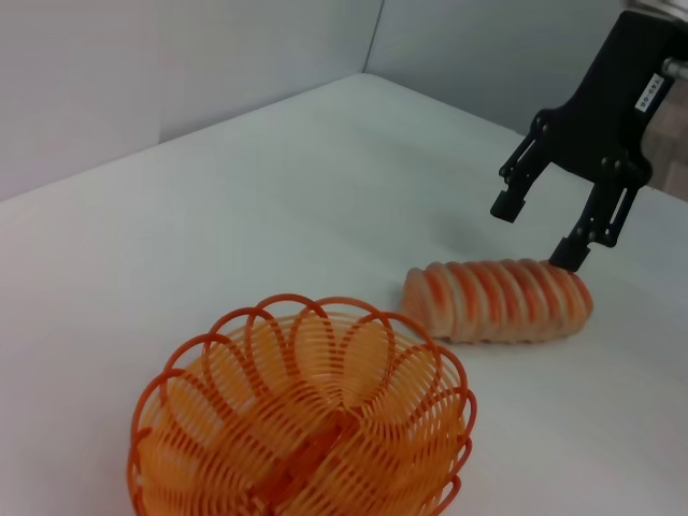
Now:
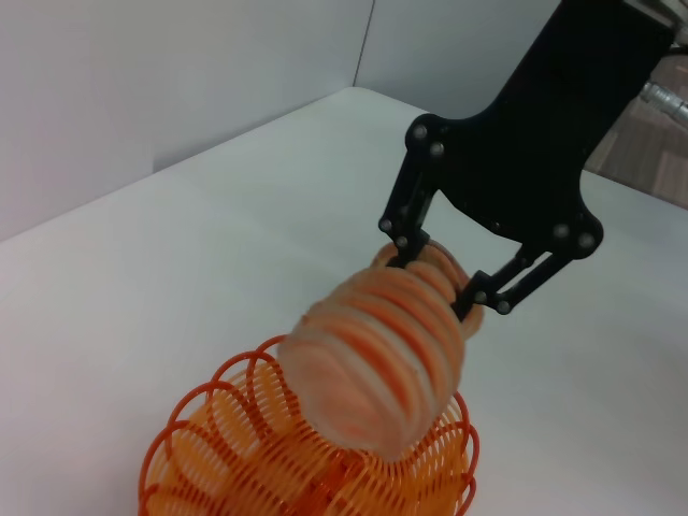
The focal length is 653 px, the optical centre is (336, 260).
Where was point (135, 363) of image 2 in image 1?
[133, 321]
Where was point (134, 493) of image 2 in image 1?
[127, 444]
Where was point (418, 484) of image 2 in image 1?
[413, 448]
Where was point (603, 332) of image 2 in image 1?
[605, 319]
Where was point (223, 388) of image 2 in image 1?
[220, 342]
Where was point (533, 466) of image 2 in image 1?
[530, 440]
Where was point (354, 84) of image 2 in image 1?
[363, 71]
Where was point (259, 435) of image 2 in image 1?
[255, 393]
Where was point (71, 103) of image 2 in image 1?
[80, 63]
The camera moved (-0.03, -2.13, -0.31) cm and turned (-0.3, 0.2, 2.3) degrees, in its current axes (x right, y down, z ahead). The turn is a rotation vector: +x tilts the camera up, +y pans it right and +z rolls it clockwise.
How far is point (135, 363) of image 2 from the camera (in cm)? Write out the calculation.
In image 1: (133, 321)
Lens distortion: small
With the camera's turn undone = (133, 321) rotated by (0.3, -0.2, -2.3) degrees = (133, 326)
Shift in y = 326 - 363 = -37 px
Pixels from centre = 326 - 260 = 66 px
Depth = (focal length * move down - pixels from centre * move ahead) / shift = (653 * (-2.13) - 66 * (-0.31)) / (-37) = (-1390.89 - (-20.46)) / (-37) = -1370.43 / (-37) = 37.0 cm
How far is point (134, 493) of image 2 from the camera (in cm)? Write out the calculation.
In image 1: (127, 444)
Lens distortion: small
With the camera's turn undone = (127, 444) rotated by (0.3, -0.2, -2.3) degrees = (132, 449)
Shift in y = 449 - 493 = -44 px
Pixels from centre = 449 - 260 = 189 px
Depth = (focal length * move down - pixels from centre * move ahead) / shift = (653 * (-2.13) - 189 * (-0.31)) / (-44) = (-1390.89 - (-58.59)) / (-44) = -1332.3 / (-44) = 30.3 cm
